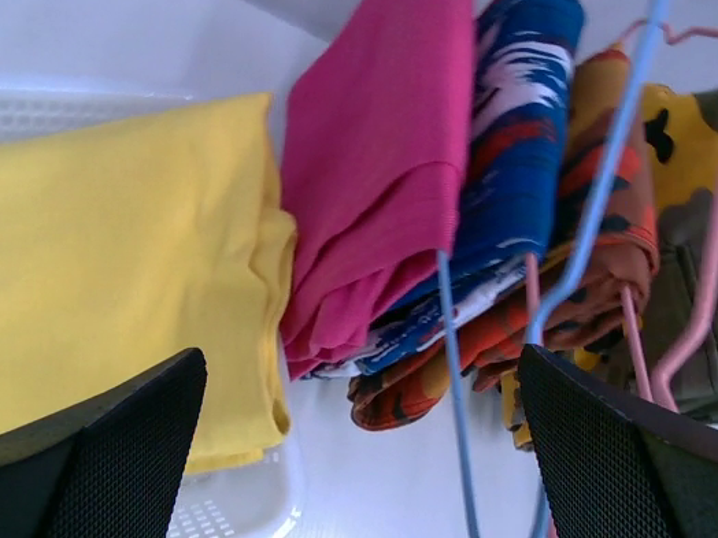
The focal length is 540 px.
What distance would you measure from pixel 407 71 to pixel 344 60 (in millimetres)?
108

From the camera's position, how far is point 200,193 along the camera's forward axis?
15.43 inches

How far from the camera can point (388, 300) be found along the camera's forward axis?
0.28m

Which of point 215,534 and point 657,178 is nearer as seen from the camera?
point 215,534

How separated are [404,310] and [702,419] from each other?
9.46 inches

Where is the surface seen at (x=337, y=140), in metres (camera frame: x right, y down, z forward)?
(-0.015, -0.091, 0.383)

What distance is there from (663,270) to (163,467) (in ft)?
1.32

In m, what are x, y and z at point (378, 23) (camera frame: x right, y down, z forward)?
(0.014, -0.170, 0.378)

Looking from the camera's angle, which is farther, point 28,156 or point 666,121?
point 666,121

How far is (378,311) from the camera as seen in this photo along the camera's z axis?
291 mm

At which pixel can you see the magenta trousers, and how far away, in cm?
[376, 152], 31.5 cm

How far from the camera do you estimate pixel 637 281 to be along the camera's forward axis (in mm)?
266

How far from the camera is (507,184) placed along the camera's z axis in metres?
0.27

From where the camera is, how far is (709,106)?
0.43 metres

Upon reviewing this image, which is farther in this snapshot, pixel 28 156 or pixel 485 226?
pixel 28 156

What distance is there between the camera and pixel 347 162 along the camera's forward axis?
13.87 inches

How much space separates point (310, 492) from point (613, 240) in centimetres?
33.5

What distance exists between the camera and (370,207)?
11.86 inches
